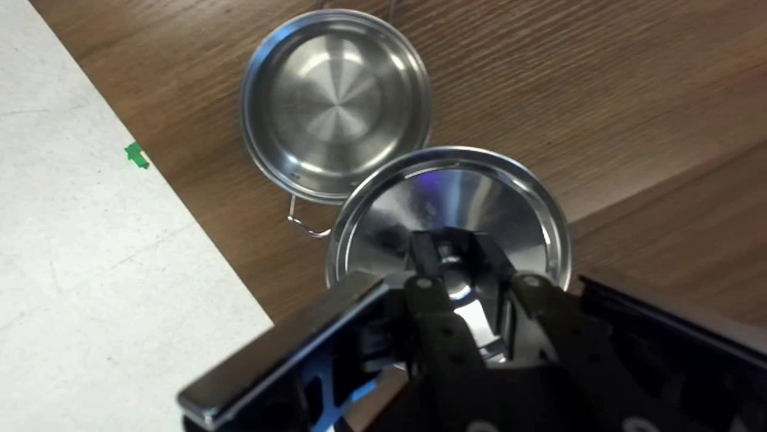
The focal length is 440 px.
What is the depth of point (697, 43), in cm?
25.7
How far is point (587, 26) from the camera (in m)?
0.250
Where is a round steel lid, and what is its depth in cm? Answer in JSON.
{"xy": [464, 188], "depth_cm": 17.7}
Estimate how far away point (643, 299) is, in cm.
11.5
